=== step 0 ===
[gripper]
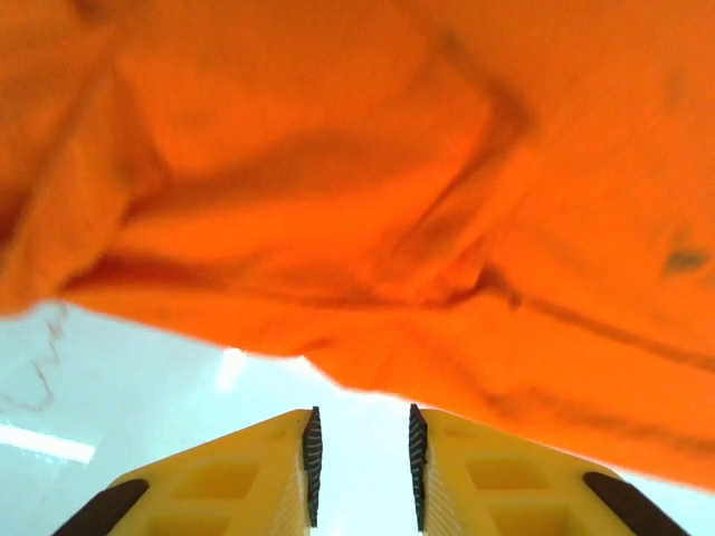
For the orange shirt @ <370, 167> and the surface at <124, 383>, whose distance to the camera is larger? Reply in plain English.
The surface at <124, 383> is more distant.
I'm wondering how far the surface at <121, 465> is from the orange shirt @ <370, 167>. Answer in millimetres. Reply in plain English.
Around 193 mm.
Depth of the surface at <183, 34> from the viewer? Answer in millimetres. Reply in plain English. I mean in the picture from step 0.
About 153 mm.
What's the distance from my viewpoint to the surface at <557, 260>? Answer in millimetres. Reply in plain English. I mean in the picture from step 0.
Somewhere near 197 mm.
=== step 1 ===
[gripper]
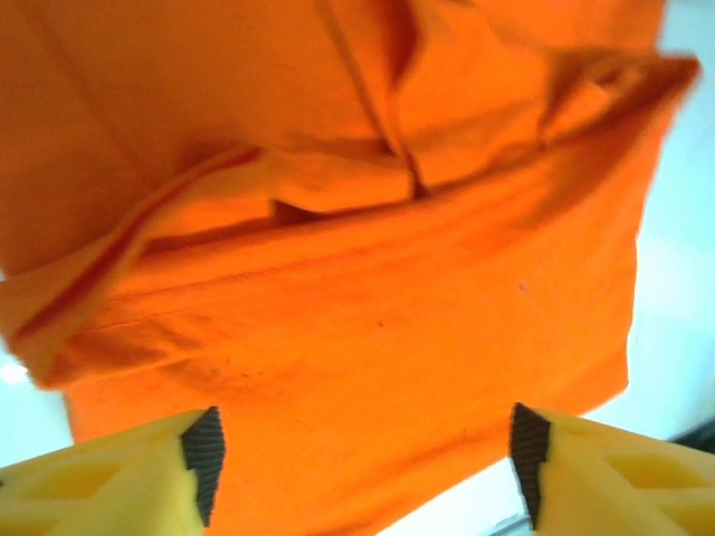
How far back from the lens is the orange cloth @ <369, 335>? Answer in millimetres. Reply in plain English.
Estimated at 183 mm.
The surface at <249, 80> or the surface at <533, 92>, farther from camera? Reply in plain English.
The surface at <533, 92>, it's more distant.
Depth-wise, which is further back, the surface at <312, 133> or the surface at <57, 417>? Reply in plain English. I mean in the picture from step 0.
The surface at <57, 417> lies farther out.
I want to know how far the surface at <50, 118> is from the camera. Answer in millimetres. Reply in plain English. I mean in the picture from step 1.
The depth is 112 mm.
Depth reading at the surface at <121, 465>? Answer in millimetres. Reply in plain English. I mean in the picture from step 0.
About 220 mm from the camera.
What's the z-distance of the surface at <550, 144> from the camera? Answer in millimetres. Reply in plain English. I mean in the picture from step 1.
The camera is 187 mm from the surface at <550, 144>.
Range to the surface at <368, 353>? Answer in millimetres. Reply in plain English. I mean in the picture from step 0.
It's roughly 203 mm from the lens.
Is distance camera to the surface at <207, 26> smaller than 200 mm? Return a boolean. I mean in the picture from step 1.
true
